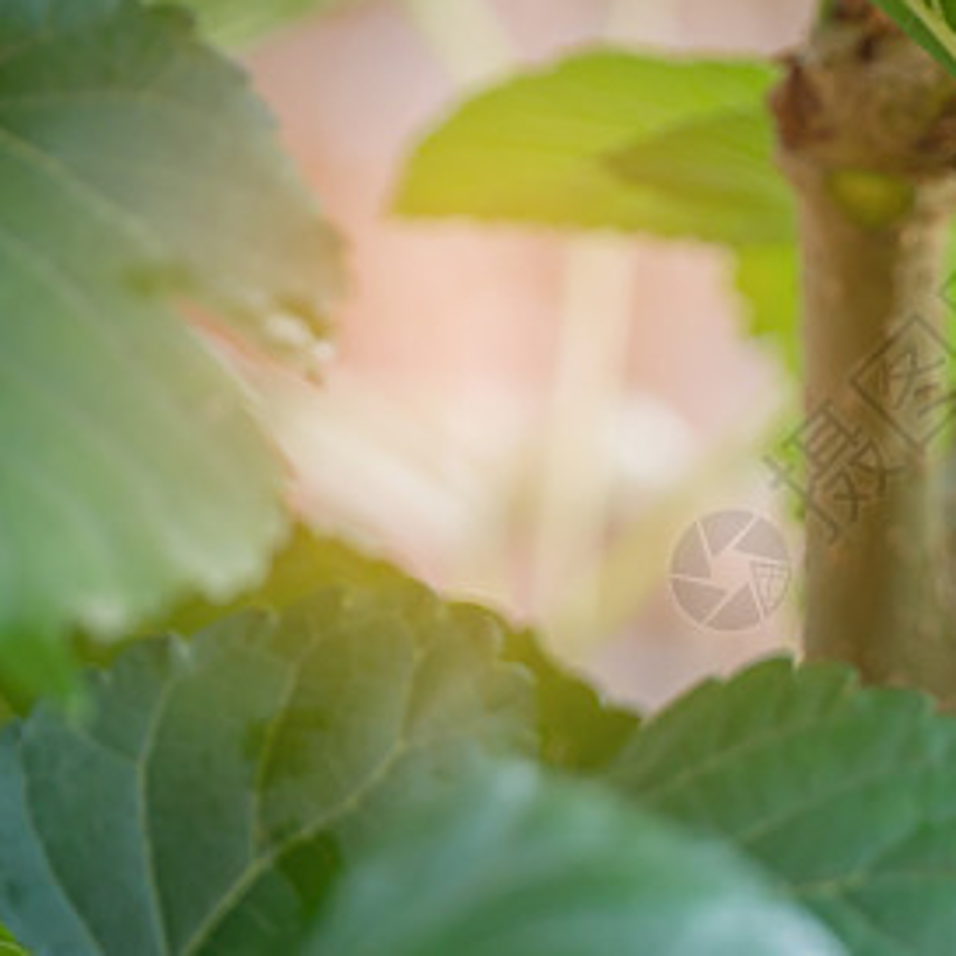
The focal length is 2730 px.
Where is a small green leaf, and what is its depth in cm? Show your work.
Location: (614, 152)
Opposite edges: (411, 159), (772, 152)
Apparent span = √((772 - 411)² + (159 - 152)²) = 361 px
Physical span ≈ 5.1 cm
Distance from the camera = focal length · physical span / apparent span = 2730 · 5.1 / 361 = 38.6 cm
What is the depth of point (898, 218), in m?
0.30
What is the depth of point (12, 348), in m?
0.19
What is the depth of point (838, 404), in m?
0.31
